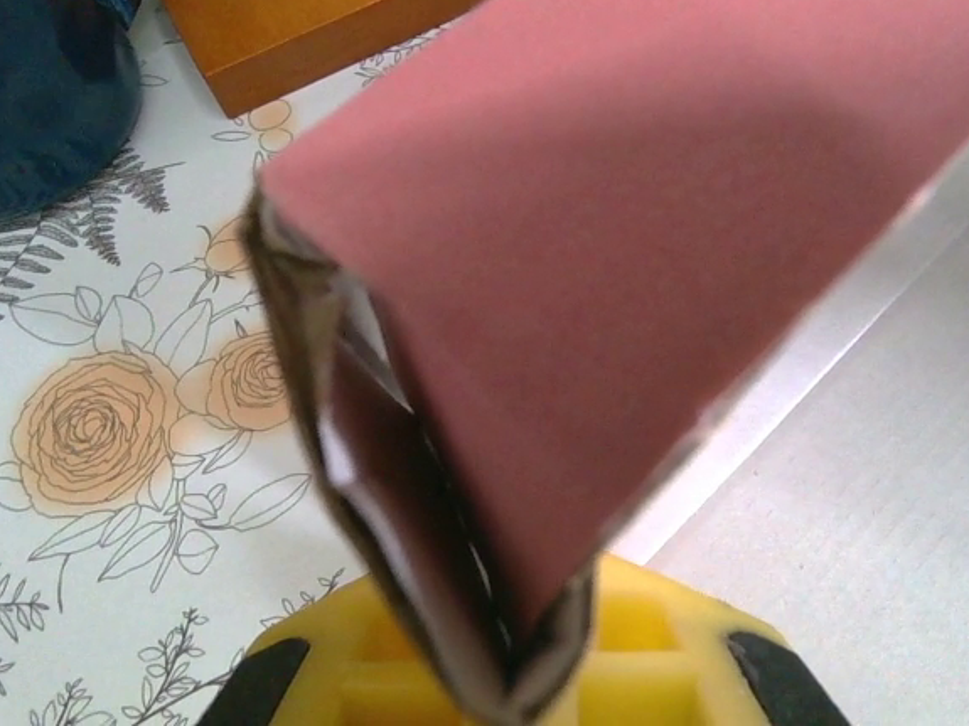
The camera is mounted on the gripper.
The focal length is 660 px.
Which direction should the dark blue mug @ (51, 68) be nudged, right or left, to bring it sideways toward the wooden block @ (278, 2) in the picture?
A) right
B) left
A
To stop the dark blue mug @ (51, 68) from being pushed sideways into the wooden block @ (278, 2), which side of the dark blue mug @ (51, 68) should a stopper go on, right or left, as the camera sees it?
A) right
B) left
A
